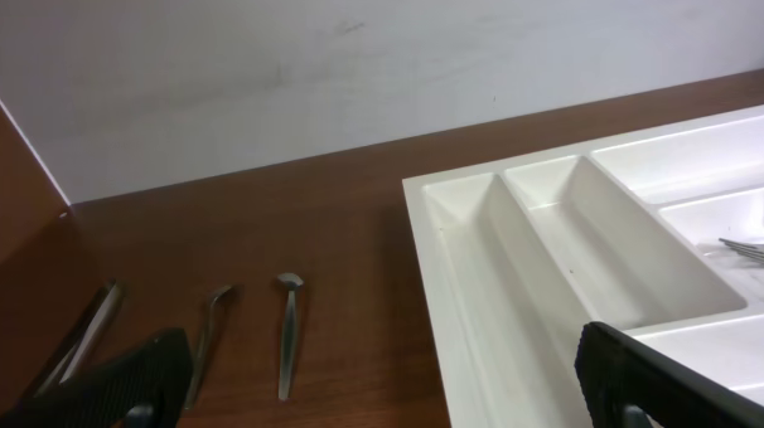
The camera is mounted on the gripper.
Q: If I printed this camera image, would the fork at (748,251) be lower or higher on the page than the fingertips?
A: Higher.
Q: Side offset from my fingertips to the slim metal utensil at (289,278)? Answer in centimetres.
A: Left 9.4 centimetres.
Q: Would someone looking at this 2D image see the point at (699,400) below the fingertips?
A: Yes.
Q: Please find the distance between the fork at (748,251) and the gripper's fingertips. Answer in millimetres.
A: Around 352 millimetres.
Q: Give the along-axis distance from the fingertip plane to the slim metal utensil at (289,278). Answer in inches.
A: Around 9.8 inches.
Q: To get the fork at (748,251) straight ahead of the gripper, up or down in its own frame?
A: Down.
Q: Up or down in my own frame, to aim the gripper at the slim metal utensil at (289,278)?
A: Down.
